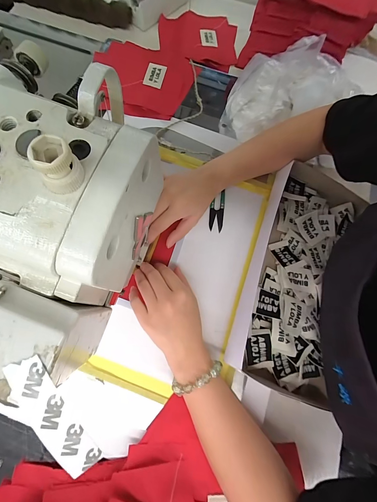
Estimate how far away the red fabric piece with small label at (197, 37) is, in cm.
53.7
